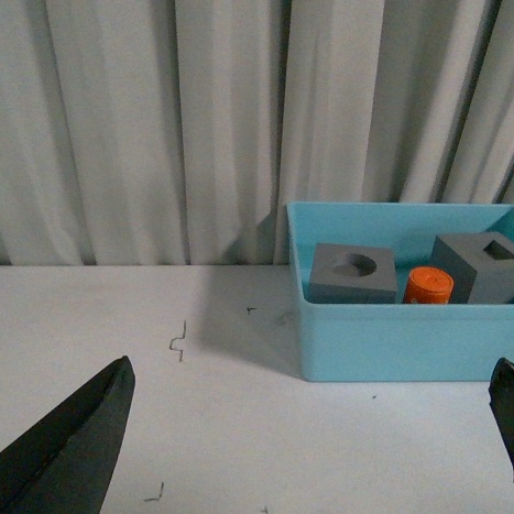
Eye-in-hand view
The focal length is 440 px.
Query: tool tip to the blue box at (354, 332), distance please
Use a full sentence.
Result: Right now, the blue box at (354, 332) is 313 millimeters from the gripper tips.
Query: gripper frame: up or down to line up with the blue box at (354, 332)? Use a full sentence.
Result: For pointing at the blue box at (354, 332), the required vertical shift in the gripper's own frame is down.
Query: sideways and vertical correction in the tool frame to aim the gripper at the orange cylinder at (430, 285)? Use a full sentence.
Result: To line the gripper up with the orange cylinder at (430, 285) in its own frame, it should move 165 millimeters right and 170 millimeters down.
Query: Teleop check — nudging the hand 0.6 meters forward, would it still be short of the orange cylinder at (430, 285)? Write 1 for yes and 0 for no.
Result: 0
